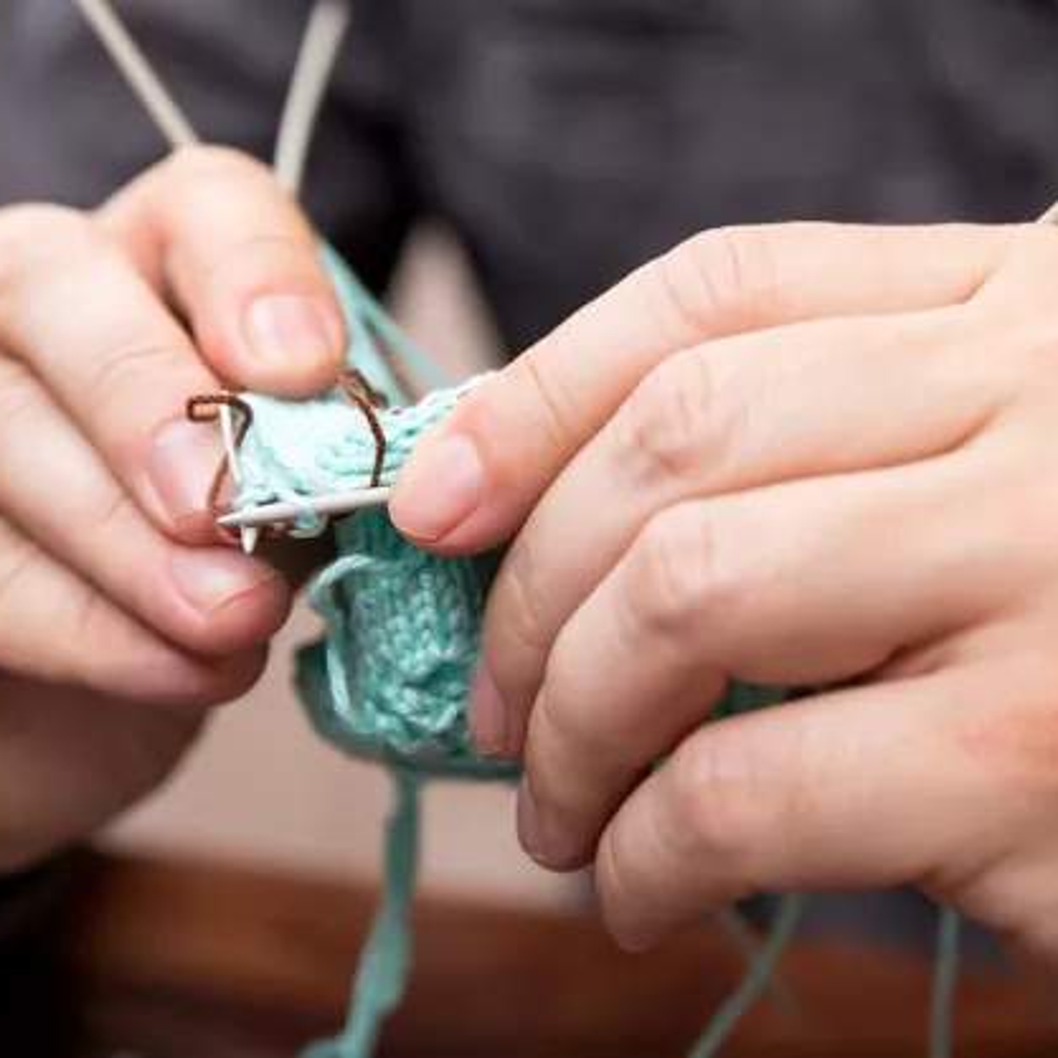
How far are the surface at (158,232) and the knitting needle at (310,506) from each other (centimetres)? Tell me briefly.
Estimated: 8.6 centimeters.
Please report the distance between the lens and the knitting needle at (310,506). (Unit: centimetres) Tell me briefly.
34.9 centimeters.
I want the one farther from the camera, the surface at (16,835) or the surface at (556,511). Answer in a sentence.
I'd go with the surface at (16,835).
